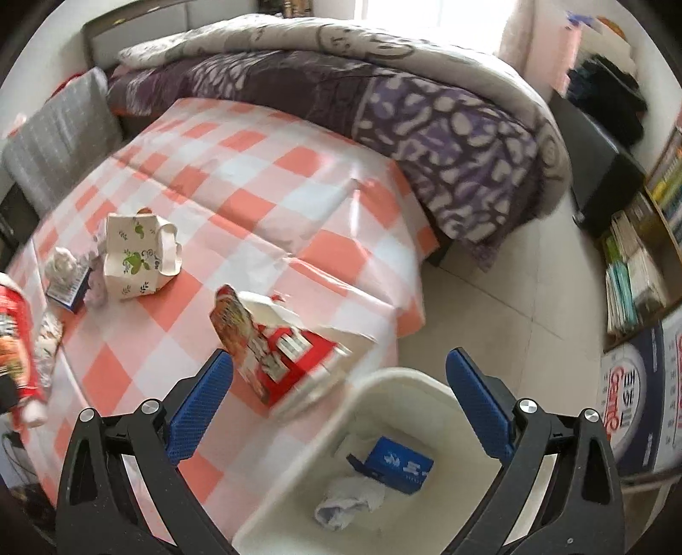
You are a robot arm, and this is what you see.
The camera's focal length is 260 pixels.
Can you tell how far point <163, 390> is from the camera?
About 6.5 in.
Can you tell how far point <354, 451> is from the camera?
About 13.4 in.
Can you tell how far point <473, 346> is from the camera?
About 18.8 in.
